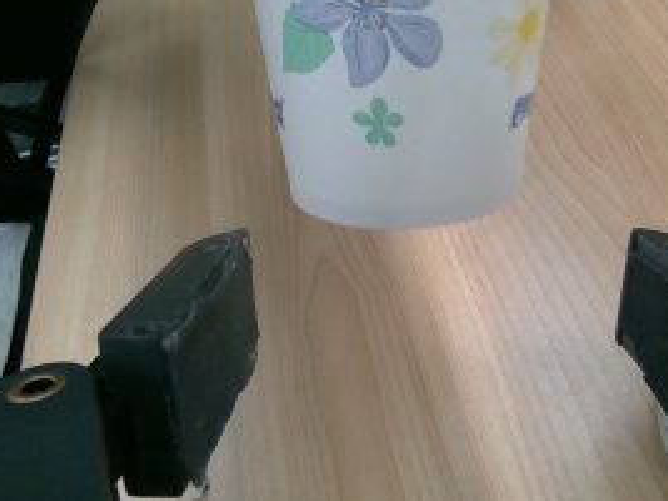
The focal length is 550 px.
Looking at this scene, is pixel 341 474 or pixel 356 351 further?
pixel 356 351

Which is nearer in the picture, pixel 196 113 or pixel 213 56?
pixel 196 113

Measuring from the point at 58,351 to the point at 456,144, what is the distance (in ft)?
0.654

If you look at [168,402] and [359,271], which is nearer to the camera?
[168,402]

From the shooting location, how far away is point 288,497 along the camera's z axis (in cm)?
18.3

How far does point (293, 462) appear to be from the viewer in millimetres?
189

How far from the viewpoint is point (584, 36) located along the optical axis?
28.0 centimetres

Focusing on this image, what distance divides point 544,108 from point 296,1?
200mm

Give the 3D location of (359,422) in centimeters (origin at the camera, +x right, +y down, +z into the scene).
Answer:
(0.9, 6.0, 19.1)

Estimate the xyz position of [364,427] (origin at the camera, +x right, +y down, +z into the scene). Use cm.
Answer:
(1.1, 6.1, 19.0)

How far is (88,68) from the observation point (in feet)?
1.130

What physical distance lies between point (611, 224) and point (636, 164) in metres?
0.037

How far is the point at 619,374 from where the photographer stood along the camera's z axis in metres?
0.180

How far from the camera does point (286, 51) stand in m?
0.098

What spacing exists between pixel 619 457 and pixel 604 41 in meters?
0.216

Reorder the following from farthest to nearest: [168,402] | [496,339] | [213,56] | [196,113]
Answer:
[213,56] > [196,113] > [496,339] > [168,402]

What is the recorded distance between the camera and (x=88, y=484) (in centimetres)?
5.5

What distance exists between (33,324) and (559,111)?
25.5 cm

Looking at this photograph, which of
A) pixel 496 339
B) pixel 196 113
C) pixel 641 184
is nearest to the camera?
pixel 496 339

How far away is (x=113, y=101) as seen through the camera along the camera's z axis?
322mm

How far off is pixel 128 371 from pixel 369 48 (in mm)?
61

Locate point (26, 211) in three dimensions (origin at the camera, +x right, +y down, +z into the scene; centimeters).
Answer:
(-17.1, -2.2, 32.5)

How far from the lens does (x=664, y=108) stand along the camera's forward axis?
241 millimetres
